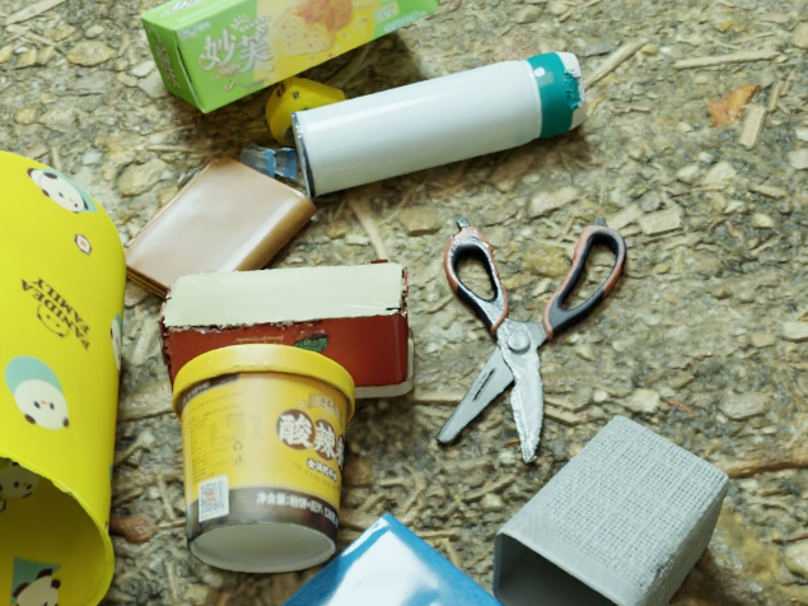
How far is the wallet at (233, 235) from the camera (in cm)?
90.7
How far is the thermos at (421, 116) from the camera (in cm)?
90.6
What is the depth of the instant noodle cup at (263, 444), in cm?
74.1
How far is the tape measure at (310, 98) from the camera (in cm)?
94.0
